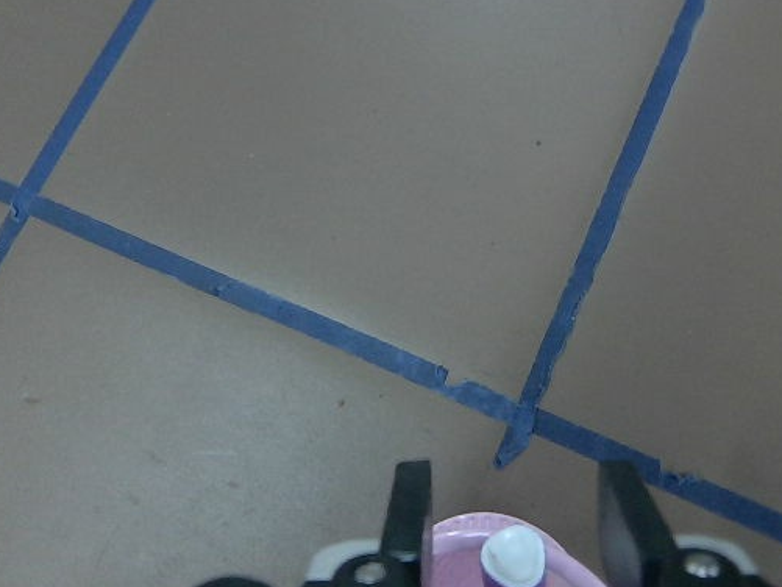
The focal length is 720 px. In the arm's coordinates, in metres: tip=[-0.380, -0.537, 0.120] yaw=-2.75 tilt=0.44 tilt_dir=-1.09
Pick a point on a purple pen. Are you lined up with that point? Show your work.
Purple pen: at (514, 551)
Spot straight below the gripper: (508, 494)
Offset right in the image: about 0.000 m
Offset up in the image: about -0.011 m
Image right, in the arm's axes = (cos(yaw), sin(yaw)) = (cos(-2.75), sin(-2.75)) = (-0.924, -0.382)
Image up, in the arm's axes = (-sin(yaw), cos(yaw)) = (0.382, -0.924)
Move = offset right * image right + offset up * image up = 0.000 * (-0.924, -0.382) + (-0.011) * (0.382, -0.924) = (-0.004, 0.010) m
Goal = tip + move = (-0.380, -0.537) + (-0.004, 0.010) = (-0.384, -0.527) m
Distance to move = sqrt((-0.004)^2 + 0.010^2) = 0.011 m
Lined up (within 0.02 m)? 0.011 < 0.02, so yes
